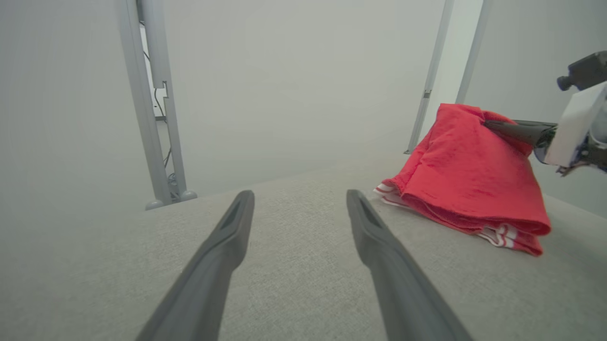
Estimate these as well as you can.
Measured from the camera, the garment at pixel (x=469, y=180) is 28.8 centimeters away.
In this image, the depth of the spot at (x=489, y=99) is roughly 82.6 centimeters.
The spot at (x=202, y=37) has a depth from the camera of 47.8 centimeters.
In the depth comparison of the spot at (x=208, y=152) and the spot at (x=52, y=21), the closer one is the spot at (x=52, y=21).
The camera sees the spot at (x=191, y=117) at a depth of 52.1 centimeters.
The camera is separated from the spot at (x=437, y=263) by 22.6 centimeters.
